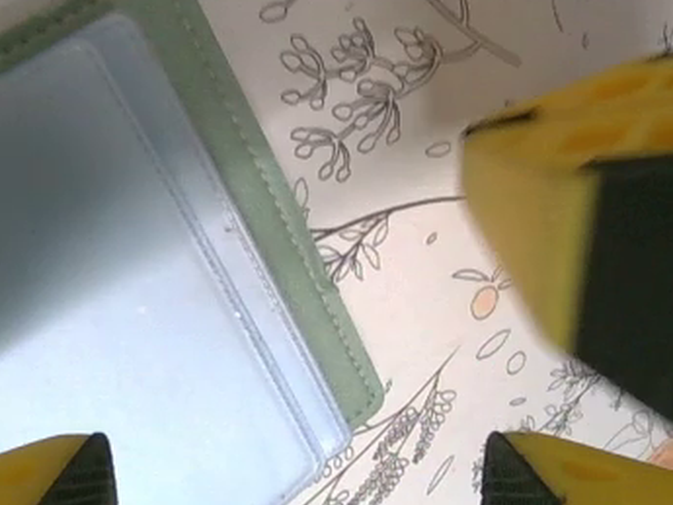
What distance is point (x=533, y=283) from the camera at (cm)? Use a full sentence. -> Point (x=533, y=283) is at a depth of 12.9 cm.
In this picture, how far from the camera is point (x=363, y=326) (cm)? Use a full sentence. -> The z-distance from the camera to point (x=363, y=326) is 16.4 cm.
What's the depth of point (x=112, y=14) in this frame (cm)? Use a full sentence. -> The z-distance from the camera to point (x=112, y=14) is 10.8 cm.
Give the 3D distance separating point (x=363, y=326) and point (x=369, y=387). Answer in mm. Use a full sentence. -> The distance from point (x=363, y=326) to point (x=369, y=387) is 14 mm.
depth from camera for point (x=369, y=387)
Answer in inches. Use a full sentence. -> Seen from the camera, point (x=369, y=387) lies at a depth of 6.6 in.
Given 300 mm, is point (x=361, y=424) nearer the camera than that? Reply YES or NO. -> YES
